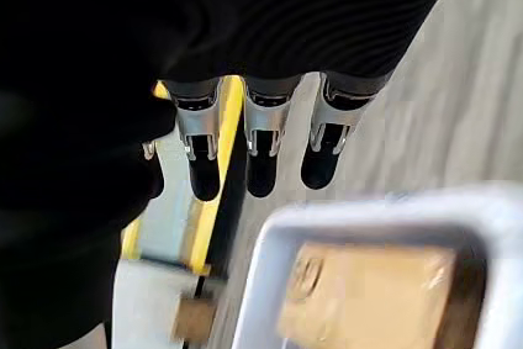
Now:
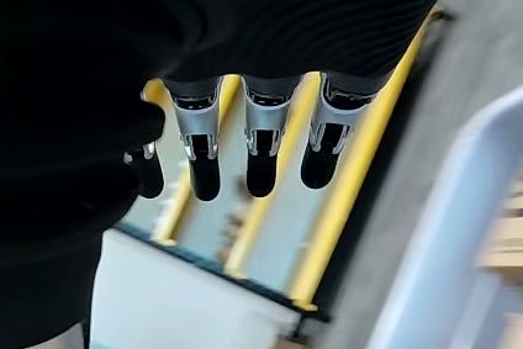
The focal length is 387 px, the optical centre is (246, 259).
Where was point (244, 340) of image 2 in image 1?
[148, 307]
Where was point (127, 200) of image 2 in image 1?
on the gripper
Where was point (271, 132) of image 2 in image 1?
on the gripper
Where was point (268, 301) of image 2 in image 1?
[162, 267]
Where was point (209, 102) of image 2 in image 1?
on the gripper
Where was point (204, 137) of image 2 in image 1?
on the gripper
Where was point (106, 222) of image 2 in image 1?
on the gripper
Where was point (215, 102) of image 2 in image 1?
on the gripper
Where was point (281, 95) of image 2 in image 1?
on the gripper
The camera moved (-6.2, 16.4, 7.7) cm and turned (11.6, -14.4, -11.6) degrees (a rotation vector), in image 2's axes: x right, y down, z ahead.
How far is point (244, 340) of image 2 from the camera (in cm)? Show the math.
Same point in image 1: (148, 307)
Lens distortion: small
Without the rotation = (148, 307) rotated by (-11.6, 14.4, 11.6) degrees = (229, 375)
Disparity in y = 375 − 340 = 35 px
Pixels from centre = 375 − 259 = 116 px
Depth = (focal length × move down − pixels from centre × move ahead) / disparity = (387 × 16.4 − 116 × 7.7) / 35 = (6346.8 − 893.2) / 35 = 5453.6 / 35 = 155.8 cm
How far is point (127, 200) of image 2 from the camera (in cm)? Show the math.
Same point in image 1: it moves with the camera, so can't triangulate
Estimated depth ≈ 6.3 cm
